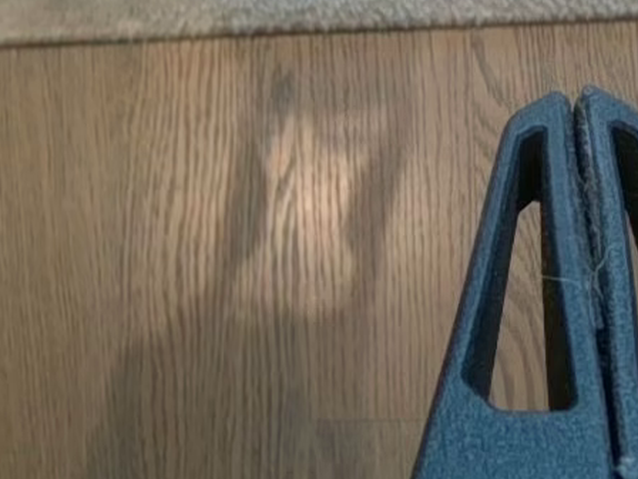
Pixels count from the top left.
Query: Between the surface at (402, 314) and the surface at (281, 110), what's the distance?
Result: 16.7 cm
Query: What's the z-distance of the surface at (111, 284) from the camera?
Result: The surface at (111, 284) sits about 69.2 cm away.
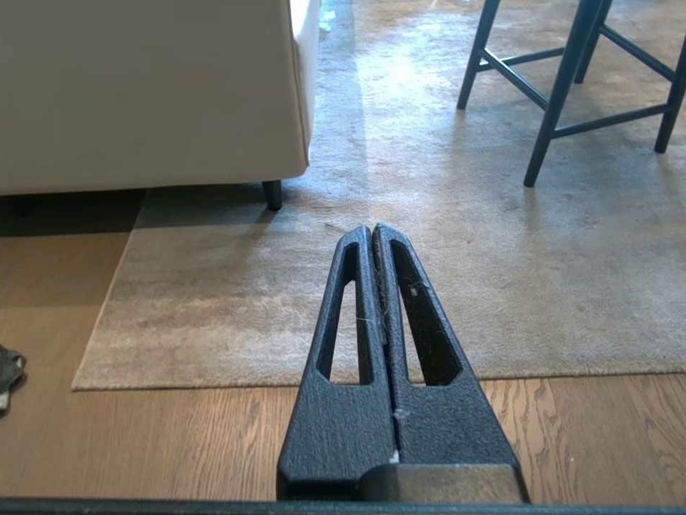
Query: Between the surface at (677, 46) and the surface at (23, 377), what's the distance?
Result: 204.6 cm
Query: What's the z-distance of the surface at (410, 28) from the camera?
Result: The surface at (410, 28) sits about 170.1 cm away.
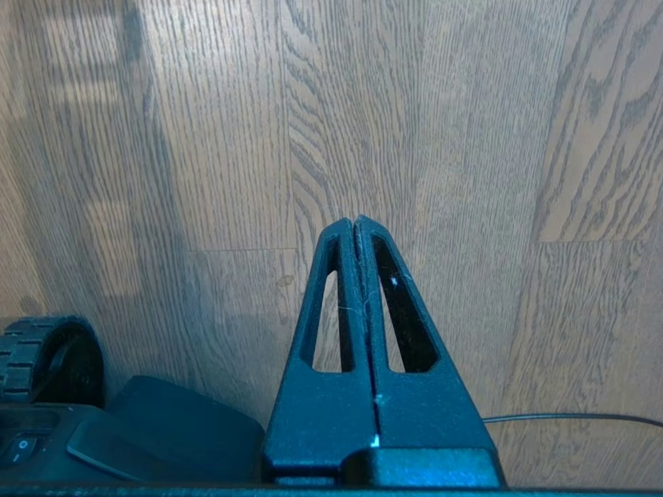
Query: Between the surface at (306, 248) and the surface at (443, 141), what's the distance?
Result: 17.8 cm
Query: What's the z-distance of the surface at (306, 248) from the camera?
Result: The surface at (306, 248) sits about 48.8 cm away.
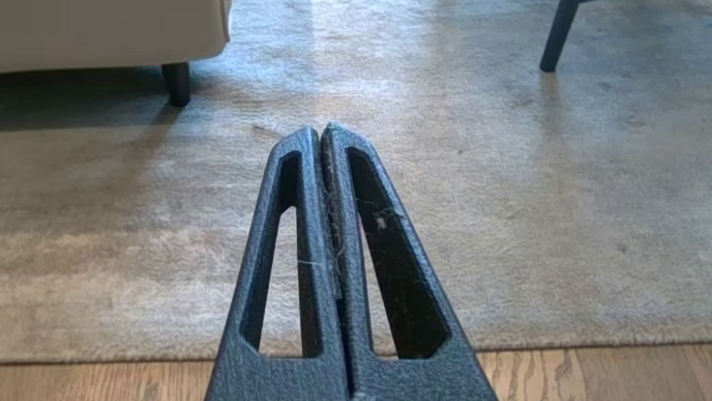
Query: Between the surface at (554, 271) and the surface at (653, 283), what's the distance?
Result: 12.3 cm
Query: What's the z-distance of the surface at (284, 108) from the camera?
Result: The surface at (284, 108) sits about 108.1 cm away.
